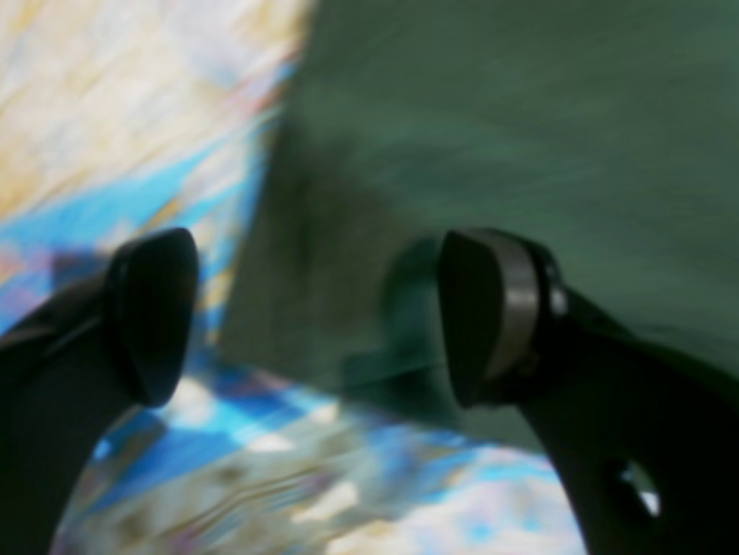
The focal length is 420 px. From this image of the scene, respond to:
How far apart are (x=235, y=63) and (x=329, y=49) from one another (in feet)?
0.099

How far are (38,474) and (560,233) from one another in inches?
5.70

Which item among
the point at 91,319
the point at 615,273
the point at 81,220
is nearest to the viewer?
the point at 91,319

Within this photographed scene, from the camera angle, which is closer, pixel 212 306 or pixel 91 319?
pixel 91 319

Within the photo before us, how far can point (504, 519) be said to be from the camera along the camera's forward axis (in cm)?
14.5

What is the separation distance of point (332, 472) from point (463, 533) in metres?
0.050

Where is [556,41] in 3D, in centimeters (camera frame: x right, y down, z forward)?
(6.6, -8.4, 15.5)

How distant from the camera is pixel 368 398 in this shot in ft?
0.445

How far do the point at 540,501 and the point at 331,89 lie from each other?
0.156 m

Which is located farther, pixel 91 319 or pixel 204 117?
pixel 204 117

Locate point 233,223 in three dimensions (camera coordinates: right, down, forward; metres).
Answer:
(-0.042, -0.017, 0.127)

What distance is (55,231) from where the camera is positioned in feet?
0.374

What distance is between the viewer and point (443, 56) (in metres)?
0.145

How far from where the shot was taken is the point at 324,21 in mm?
134

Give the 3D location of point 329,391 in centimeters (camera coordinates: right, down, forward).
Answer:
(-1.3, 3.6, 13.3)

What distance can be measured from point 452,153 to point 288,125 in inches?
2.14

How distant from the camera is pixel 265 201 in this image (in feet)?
0.424

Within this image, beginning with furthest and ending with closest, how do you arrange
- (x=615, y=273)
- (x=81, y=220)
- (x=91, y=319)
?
(x=615, y=273)
(x=81, y=220)
(x=91, y=319)

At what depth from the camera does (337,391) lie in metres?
0.133

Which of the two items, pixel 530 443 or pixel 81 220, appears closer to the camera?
pixel 81 220

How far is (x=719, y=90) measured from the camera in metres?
0.172

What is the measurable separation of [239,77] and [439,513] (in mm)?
155

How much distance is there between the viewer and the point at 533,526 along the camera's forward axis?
14.8 cm
